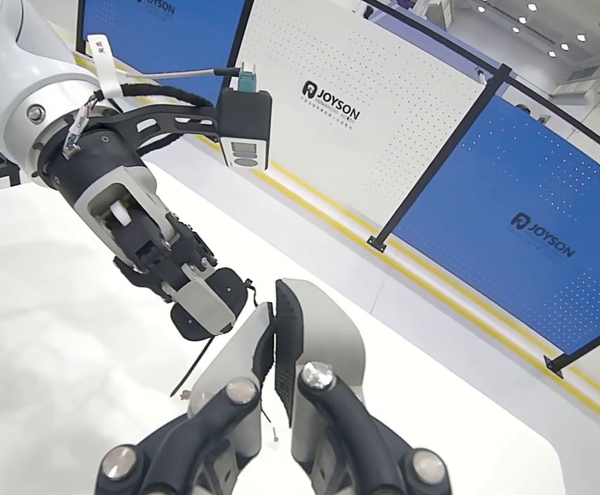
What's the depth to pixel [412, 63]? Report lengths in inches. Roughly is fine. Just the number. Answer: 67
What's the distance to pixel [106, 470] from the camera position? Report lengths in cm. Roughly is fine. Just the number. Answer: 6
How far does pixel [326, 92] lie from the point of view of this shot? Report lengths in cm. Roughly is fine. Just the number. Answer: 191
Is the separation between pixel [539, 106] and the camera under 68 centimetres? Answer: no
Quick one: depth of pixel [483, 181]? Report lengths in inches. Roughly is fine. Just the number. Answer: 71
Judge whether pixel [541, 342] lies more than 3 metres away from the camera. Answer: no
